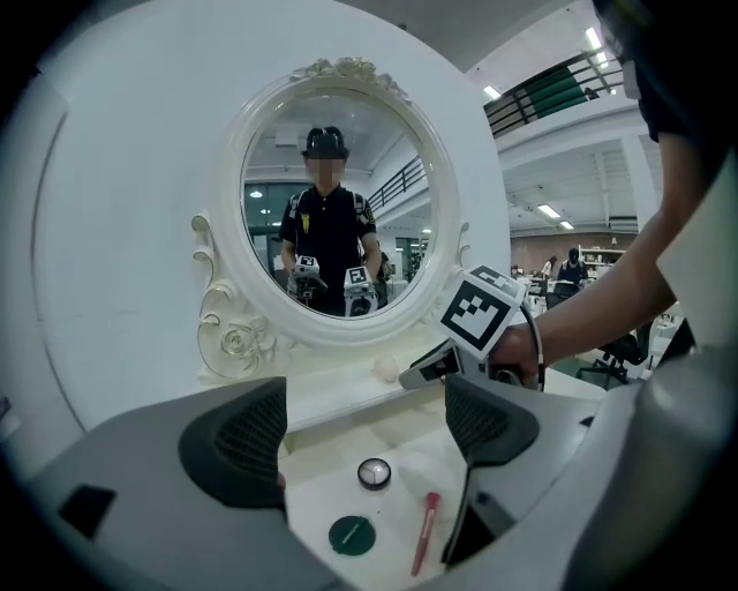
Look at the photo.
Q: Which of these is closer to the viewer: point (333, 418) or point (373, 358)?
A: point (333, 418)
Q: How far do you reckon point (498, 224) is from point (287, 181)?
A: 507.0cm
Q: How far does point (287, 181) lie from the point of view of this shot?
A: 398.3cm
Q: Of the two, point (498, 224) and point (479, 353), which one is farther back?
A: point (498, 224)
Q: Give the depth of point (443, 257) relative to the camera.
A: 41.9cm
